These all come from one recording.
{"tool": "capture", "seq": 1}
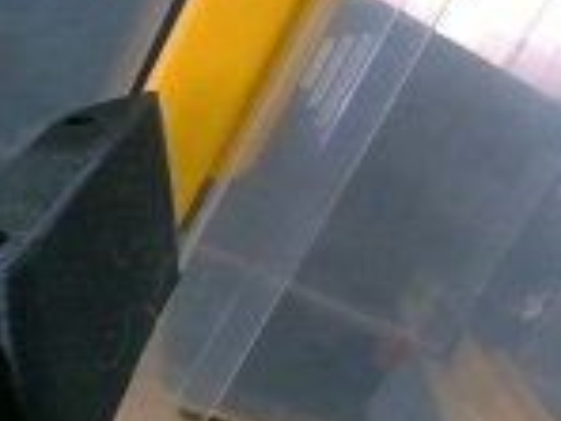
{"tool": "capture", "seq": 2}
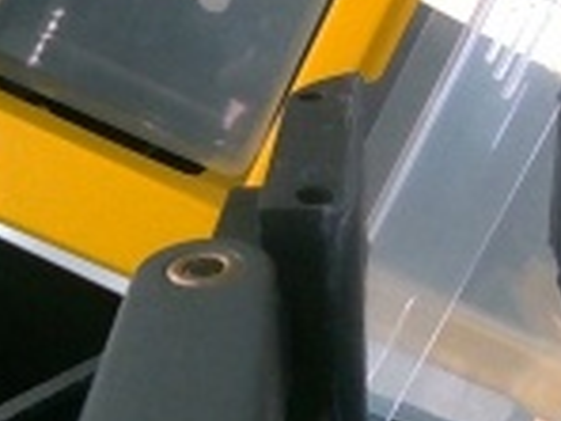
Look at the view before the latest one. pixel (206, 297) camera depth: 114 mm.
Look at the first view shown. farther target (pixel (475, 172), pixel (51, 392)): Pixel (475, 172).
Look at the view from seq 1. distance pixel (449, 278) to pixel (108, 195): 57 mm.
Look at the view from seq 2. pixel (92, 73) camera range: 198 mm.
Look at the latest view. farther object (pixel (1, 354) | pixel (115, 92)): Pixel (1, 354).
